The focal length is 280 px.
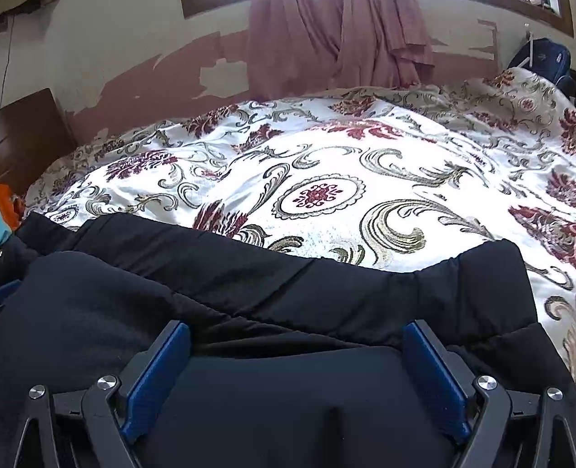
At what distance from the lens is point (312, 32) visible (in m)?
0.802

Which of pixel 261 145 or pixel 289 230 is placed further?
pixel 261 145

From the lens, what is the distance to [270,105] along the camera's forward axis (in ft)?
2.443

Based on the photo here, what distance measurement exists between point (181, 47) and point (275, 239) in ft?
3.776

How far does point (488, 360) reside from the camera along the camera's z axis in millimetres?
95

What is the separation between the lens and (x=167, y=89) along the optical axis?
3.436 ft

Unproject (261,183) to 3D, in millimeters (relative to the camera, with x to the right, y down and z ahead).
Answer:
(-29, -57, 310)

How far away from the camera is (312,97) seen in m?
0.852

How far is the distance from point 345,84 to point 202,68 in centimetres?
57.9

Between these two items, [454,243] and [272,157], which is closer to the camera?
[454,243]

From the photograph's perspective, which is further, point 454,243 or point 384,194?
point 384,194

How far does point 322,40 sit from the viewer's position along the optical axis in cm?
82.0

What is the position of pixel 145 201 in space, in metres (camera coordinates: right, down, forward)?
(-0.221, -0.052, 0.398)

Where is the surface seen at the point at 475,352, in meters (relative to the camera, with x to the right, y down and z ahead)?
(0.086, 0.054, 0.100)

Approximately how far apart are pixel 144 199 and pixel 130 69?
3.467ft

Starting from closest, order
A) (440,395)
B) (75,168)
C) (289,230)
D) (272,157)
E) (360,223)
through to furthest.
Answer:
(440,395) → (360,223) → (289,230) → (272,157) → (75,168)

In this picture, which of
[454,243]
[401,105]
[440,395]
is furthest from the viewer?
[401,105]

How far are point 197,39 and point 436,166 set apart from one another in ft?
3.653

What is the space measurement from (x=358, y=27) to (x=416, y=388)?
1047mm

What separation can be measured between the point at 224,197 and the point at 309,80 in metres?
0.790

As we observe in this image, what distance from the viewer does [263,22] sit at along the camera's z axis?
82.0cm

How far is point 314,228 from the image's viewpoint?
207 mm

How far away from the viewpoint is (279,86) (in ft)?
3.164
